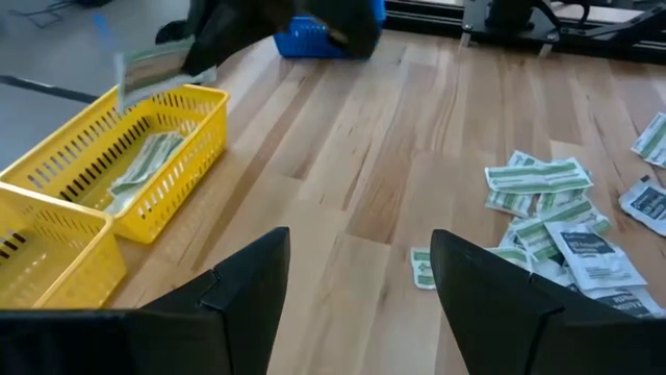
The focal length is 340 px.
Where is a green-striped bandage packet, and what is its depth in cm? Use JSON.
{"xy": [558, 176], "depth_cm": 31.1}
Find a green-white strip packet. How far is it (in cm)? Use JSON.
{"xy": [512, 203], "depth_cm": 29.2}
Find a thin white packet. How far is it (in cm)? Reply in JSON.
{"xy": [602, 267], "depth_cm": 24.5}
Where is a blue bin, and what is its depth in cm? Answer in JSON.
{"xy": [304, 42], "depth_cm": 44.4}
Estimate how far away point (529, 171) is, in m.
0.316
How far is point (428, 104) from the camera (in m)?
0.392
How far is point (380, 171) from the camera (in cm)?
32.3
